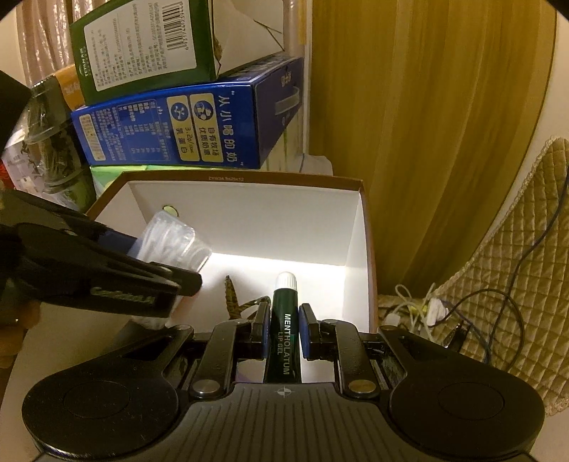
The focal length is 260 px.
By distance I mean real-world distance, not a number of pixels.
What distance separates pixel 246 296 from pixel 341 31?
15.75 inches

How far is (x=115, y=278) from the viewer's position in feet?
0.31

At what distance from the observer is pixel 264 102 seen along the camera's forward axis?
229mm

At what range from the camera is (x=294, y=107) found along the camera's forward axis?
0.34 metres

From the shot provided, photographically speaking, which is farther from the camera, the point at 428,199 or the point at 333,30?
the point at 428,199

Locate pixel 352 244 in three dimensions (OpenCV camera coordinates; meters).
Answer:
(0.066, -0.002, 0.245)

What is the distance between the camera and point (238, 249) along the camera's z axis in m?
0.30

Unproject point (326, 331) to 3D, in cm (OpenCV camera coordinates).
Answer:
(1.7, 3.3, 9.8)

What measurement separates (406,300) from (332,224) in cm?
46.0

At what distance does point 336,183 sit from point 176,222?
134 mm

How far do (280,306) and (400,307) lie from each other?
1.751 ft

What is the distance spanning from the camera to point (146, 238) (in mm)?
193

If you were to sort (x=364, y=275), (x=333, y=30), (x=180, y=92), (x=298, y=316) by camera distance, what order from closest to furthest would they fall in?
(x=298, y=316) < (x=364, y=275) < (x=180, y=92) < (x=333, y=30)

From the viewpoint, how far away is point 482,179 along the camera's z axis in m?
0.46

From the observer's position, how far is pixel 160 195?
0.26 m

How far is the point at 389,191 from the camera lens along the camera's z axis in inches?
20.19

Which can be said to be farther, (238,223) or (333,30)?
(333,30)

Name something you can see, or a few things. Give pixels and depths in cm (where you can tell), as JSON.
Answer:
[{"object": "green carton", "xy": [142, 46], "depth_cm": 17.9}, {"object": "blue carton", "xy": [185, 124], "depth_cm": 23.6}, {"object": "white cap", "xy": [286, 280], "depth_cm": 15.3}, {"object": "striped strap", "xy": [231, 295], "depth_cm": 26.1}, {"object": "dark jar", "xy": [53, 141]}]
